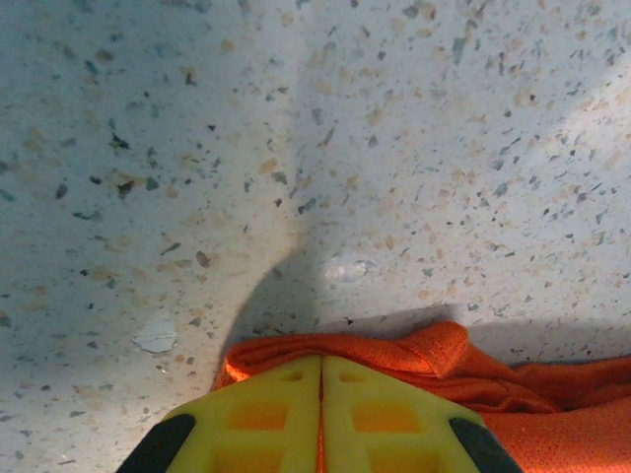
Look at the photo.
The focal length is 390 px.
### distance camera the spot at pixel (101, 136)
6 centimeters or so.

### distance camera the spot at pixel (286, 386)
7 centimeters or so.

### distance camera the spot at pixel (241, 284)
8 centimeters or so.

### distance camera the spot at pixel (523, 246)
10 centimeters or so.

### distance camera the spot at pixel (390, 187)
8 centimeters or so.

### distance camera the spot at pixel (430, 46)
7 centimeters or so.

